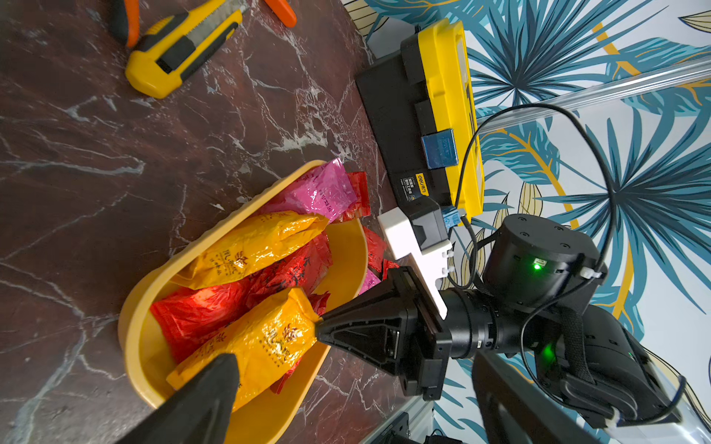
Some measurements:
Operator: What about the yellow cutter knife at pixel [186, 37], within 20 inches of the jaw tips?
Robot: yep
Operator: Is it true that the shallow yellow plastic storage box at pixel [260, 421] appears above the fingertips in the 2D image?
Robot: nope
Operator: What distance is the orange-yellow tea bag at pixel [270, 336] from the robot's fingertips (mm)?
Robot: 117 millimeters
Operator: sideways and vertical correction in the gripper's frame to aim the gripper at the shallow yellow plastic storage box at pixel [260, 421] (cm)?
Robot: 8.0 centimeters left and 14.9 centimeters down
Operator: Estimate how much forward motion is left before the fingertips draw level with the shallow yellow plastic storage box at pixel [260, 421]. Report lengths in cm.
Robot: 5.4 centimeters
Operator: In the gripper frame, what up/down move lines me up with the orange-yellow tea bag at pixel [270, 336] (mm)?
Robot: 70 millimeters down
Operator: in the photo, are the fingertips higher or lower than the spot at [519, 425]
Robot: higher
